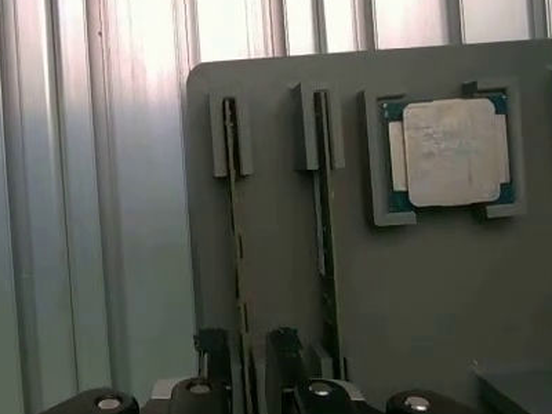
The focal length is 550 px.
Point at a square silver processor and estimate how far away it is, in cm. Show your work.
Pixel: (450, 162)
Edge pixels: (391, 156), (506, 148)
Apparent size = √((506 − 391)² + (156 − 148)²) = 115 px
Physical size ≈ 4.8 cm
Depth = focal length × physical size / apparent size = 550 × 4.8 / 115 = 23.0 cm
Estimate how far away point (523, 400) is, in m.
0.209
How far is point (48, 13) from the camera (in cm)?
24.4
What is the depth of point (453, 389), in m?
0.235
